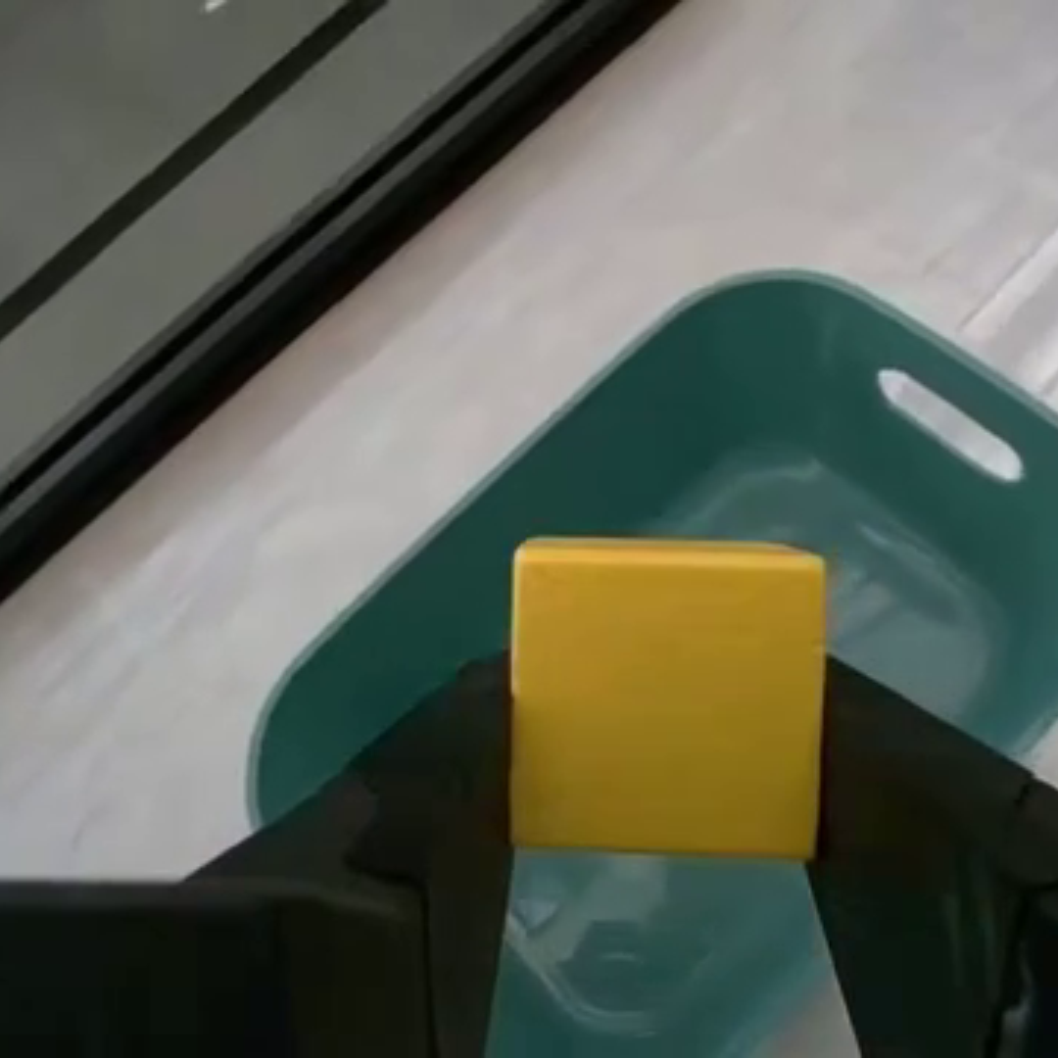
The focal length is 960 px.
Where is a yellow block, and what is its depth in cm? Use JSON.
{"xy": [665, 627], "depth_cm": 8.9}
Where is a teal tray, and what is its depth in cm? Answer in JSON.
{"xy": [739, 439], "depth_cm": 23.2}
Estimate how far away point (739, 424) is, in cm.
22.8
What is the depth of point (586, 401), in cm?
19.3
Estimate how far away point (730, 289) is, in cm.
19.4
